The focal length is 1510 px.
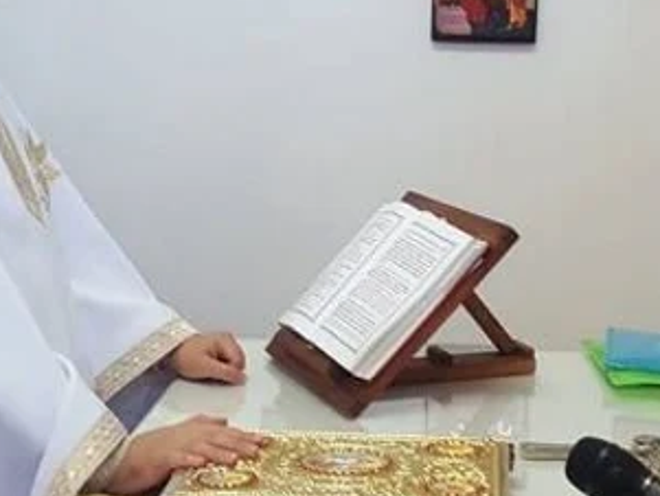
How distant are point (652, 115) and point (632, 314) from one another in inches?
18.0

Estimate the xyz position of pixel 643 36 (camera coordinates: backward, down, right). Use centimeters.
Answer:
(-327, -46, 69)

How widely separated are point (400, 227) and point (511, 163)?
4.03 feet

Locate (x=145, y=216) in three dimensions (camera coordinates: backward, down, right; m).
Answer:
(-3.49, -0.07, -0.42)

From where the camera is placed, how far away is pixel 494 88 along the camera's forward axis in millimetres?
3334

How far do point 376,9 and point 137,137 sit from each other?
621 mm

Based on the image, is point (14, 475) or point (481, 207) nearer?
point (14, 475)

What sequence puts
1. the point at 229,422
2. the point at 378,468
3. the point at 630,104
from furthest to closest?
the point at 630,104, the point at 229,422, the point at 378,468

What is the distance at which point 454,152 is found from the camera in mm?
3382

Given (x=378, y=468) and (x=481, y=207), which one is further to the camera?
(x=481, y=207)

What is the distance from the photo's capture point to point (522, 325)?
3.45m

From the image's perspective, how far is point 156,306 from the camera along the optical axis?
7.95 feet

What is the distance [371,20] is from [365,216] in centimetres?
44

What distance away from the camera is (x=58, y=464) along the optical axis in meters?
1.78

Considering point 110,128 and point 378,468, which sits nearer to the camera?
point 378,468

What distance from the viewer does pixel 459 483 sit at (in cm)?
160

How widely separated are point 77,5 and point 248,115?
458 millimetres

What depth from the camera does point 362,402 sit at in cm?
199

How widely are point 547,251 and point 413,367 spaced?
1.36 metres

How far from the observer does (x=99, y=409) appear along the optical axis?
72.9 inches

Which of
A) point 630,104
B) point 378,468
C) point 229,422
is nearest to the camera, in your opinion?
point 378,468

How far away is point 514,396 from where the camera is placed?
207cm

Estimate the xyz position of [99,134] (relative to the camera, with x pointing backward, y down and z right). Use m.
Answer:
(-3.46, -0.26, -0.53)
